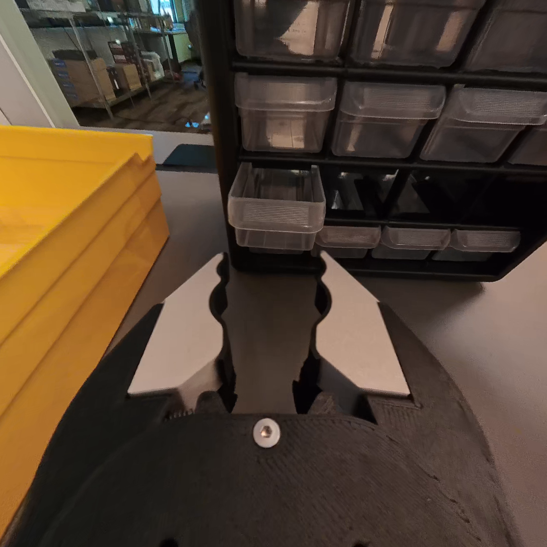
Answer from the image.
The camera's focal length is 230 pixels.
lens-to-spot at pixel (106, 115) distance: 113.7 inches
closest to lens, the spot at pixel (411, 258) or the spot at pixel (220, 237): the spot at pixel (411, 258)
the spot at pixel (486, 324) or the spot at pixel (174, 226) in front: the spot at pixel (486, 324)
